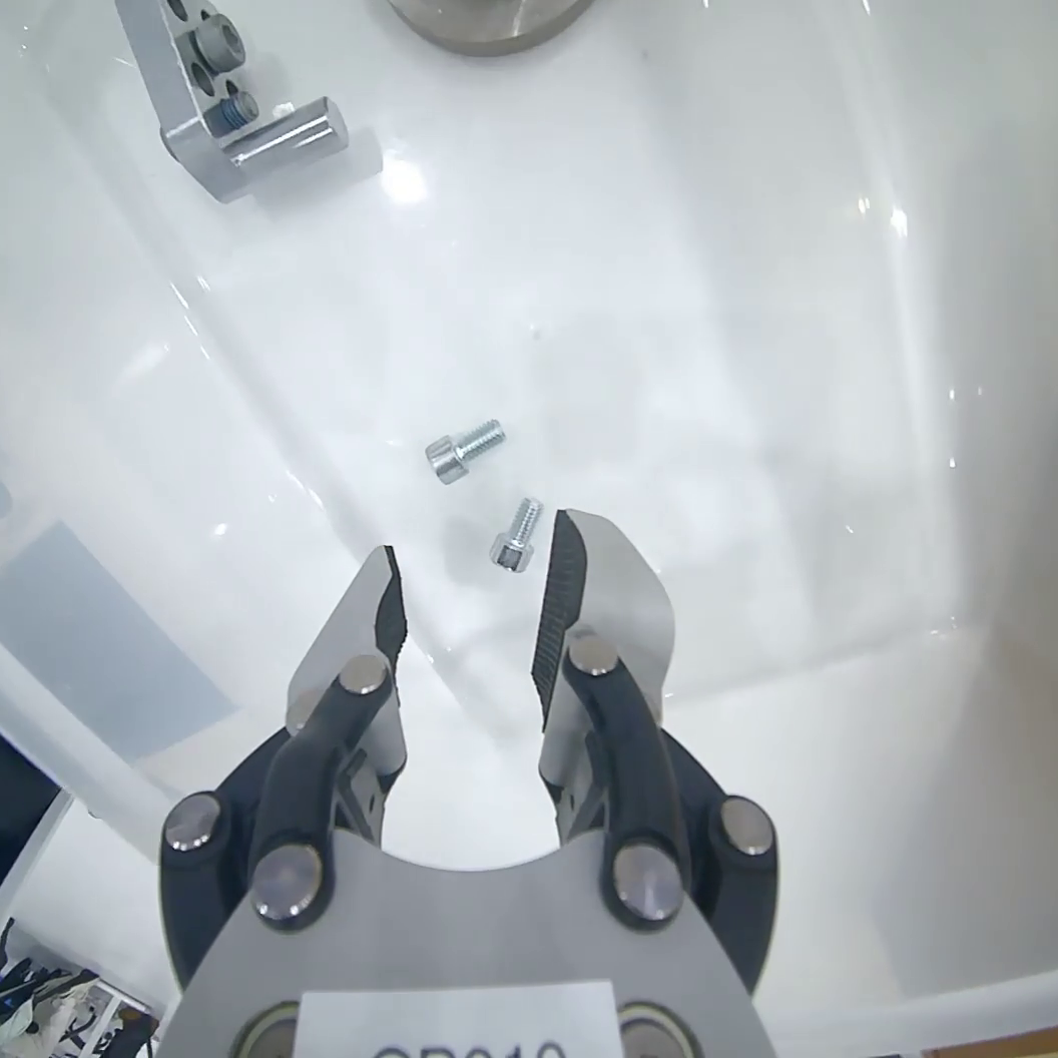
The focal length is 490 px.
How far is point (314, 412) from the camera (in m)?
0.154
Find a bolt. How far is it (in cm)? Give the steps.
Position in the image: (519, 534)
Edges: (504, 567), (537, 500)
Size in pixels = √((537 − 504)² + (567 − 500)²) = 75 px
Real size ≈ 2.6 cm
Distance = focal length × real size ÷ size in pixels = 490 × 2.6 ÷ 75 = 17.0 cm
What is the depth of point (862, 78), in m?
0.096
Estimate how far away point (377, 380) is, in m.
0.147
